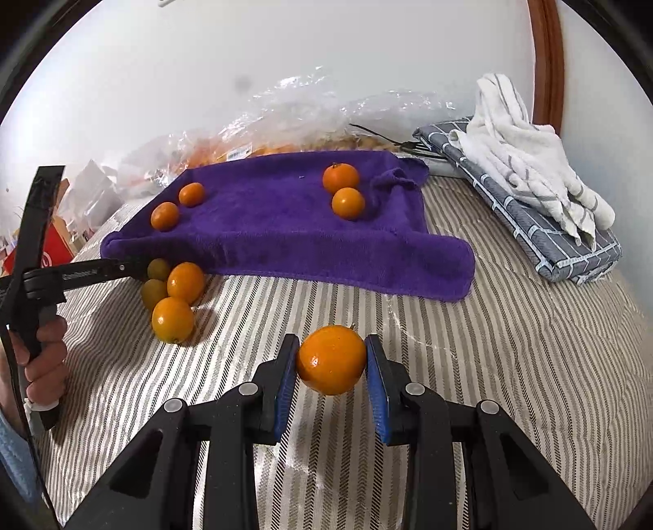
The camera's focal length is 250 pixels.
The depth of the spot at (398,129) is 35.6 cm.
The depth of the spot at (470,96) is 33.7 cm.
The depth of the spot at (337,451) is 10.3 cm.
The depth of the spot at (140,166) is 37.7 cm.
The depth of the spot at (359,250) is 17.1 cm.
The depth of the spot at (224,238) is 18.5 cm.
